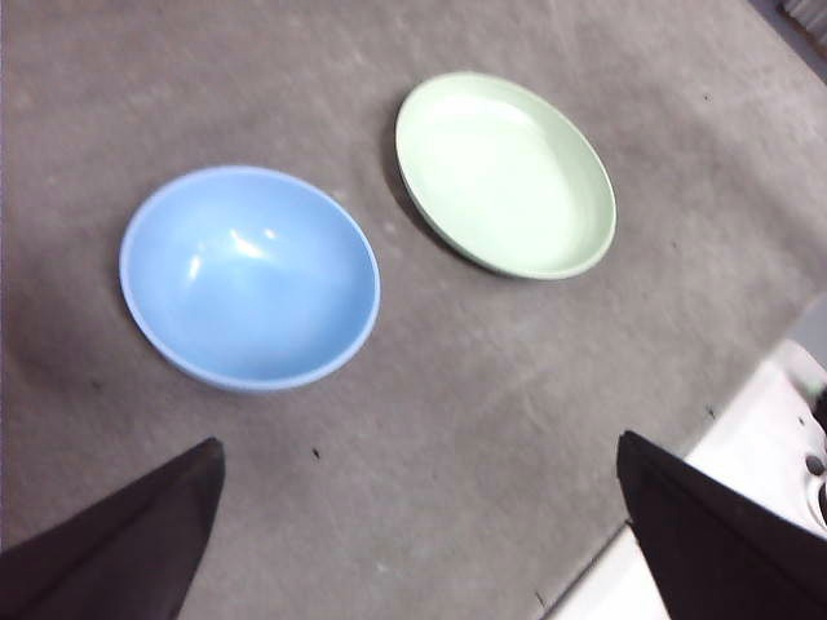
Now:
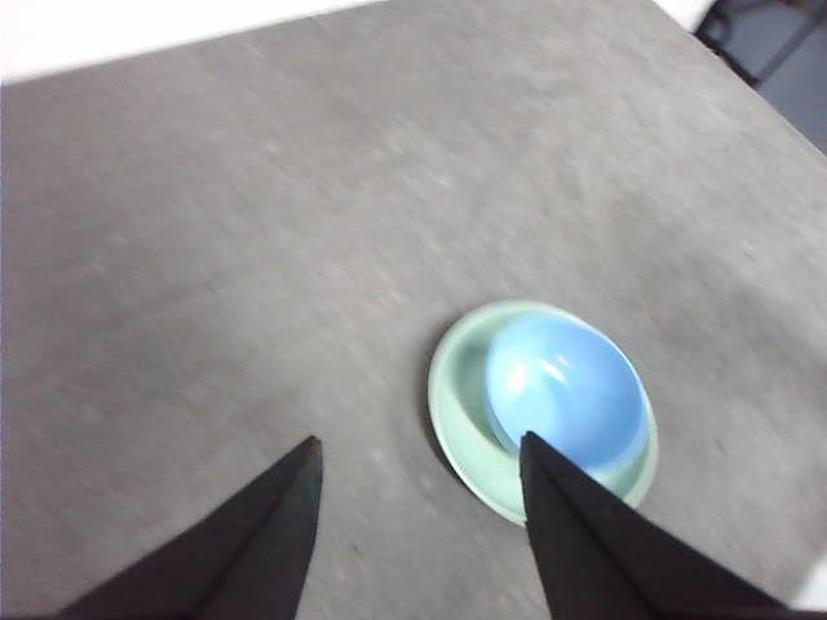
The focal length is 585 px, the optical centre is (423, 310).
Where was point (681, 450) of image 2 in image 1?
[639, 242]
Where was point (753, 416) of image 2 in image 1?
[705, 226]
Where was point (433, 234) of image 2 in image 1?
[400, 12]
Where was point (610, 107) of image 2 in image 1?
out of view
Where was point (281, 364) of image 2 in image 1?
[232, 94]
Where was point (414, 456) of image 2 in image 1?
[377, 203]
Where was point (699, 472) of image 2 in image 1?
[655, 262]
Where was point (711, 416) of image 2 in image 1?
[667, 219]
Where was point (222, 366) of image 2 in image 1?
[166, 83]
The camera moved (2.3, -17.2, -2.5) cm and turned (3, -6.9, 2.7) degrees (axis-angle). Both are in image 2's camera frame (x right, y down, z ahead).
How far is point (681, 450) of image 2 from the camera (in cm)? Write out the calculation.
Same point in image 1: (639, 242)
Lens distortion: small
Corrected for the turn = (639, 242) rotated by (-3, 6.9, -2.7) degrees = (719, 258)
Disparity in y = 258 - 450 = -192 px
Pixels from centre = 258 - 310 = -52 px
Depth = (focal length · move down - pixels from centre · move ahead) / disparity = (585 · (-17.2) - (-52) · (-2.5)) / (-192) = (-10062 - 130) / (-192) = -10192 / (-192) = 53.1 cm
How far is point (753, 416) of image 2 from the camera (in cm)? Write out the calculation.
Same point in image 1: (705, 226)
Lens distortion: small
Corrected for the turn = (705, 226) rotated by (-3, 6.9, -2.7) degrees = (791, 237)
Disparity in y = 237 - 416 = -179 px
Pixels from centre = 237 - 310 = -73 px
Depth = (focal length · move down - pixels from centre · move ahead) / disparity = (585 · (-17.2) - (-73) · (-2.5)) / (-179) = (-10062 - 182.5) / (-179) = -10244.5 / (-179) = 57.2 cm
